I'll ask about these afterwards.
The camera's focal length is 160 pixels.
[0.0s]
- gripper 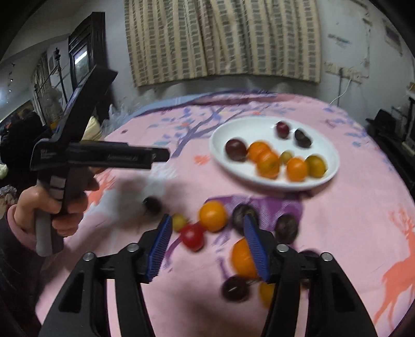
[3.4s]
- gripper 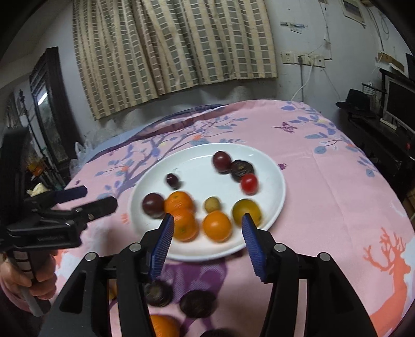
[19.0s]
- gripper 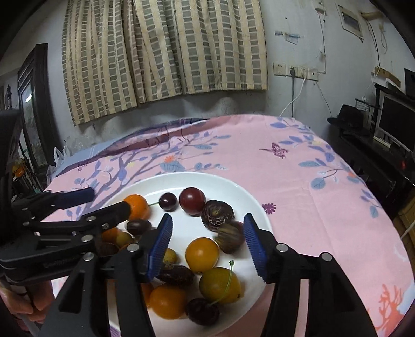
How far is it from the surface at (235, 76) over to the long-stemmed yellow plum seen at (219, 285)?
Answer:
Looks like 33 inches.
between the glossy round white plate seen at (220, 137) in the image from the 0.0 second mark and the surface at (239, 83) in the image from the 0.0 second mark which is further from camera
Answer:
I think the surface at (239, 83) in the image from the 0.0 second mark.
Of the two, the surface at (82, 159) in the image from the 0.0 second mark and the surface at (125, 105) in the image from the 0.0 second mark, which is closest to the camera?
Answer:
The surface at (82, 159) in the image from the 0.0 second mark is closest.
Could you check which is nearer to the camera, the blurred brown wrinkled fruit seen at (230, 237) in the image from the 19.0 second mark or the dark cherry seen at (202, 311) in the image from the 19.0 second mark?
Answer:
It's the dark cherry.
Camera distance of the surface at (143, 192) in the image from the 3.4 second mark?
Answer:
Approximately 11 inches.
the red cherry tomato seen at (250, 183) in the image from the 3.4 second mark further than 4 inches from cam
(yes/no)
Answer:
Yes.
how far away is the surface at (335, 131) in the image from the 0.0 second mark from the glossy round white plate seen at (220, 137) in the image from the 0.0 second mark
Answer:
Close to 15 inches.
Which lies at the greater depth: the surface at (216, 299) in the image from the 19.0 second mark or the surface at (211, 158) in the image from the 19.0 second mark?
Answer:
The surface at (211, 158) in the image from the 19.0 second mark is further away.
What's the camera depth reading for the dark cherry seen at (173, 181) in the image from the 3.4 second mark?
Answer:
Its depth is about 11 inches.
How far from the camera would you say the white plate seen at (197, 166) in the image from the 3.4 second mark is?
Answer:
Its depth is about 13 inches.
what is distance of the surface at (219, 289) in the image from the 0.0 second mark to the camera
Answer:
The camera is 5 inches from the surface at (219, 289) in the image from the 0.0 second mark.
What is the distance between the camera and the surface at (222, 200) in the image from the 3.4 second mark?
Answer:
Its depth is about 10 inches.
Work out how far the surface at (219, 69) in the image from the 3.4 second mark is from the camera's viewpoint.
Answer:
31 inches, roughly.
